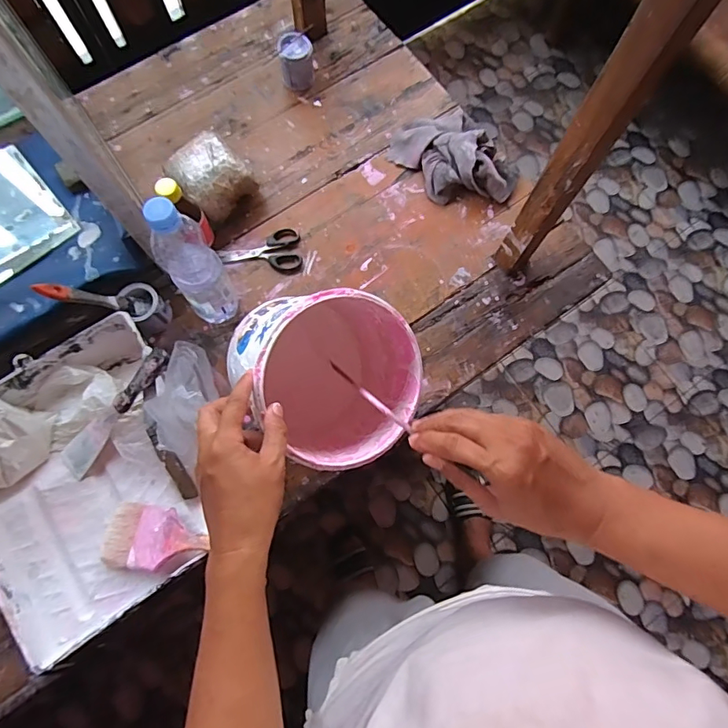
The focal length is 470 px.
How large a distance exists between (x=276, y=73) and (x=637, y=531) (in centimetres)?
86.9

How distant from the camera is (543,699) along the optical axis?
26.6 centimetres

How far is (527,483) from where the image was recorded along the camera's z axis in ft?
1.09

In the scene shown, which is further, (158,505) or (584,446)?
(584,446)

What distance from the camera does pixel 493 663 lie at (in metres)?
0.30

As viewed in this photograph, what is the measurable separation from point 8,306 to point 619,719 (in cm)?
80.3

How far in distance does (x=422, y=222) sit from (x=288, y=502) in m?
0.48

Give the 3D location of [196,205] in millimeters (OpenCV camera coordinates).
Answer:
(-240, -226, 666)

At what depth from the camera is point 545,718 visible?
0.25 meters

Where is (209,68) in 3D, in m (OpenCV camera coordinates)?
(-0.272, -0.522, 0.822)

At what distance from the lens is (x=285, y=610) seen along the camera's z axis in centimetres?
127.2

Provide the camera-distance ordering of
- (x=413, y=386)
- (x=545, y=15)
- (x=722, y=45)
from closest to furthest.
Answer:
(x=413, y=386) < (x=722, y=45) < (x=545, y=15)

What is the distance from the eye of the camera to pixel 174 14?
3.845 feet

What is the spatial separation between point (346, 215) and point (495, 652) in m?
0.63

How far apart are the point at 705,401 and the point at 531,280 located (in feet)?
3.53

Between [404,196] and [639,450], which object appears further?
[639,450]

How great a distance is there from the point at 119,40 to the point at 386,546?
1464 mm

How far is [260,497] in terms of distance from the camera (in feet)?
1.24

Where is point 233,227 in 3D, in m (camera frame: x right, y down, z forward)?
(-0.208, -0.218, 0.746)

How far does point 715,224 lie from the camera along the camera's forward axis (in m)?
1.58

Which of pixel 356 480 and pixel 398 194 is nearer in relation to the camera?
pixel 398 194

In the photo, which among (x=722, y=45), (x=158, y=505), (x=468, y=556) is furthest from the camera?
(x=722, y=45)

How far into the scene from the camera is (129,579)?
57.4cm
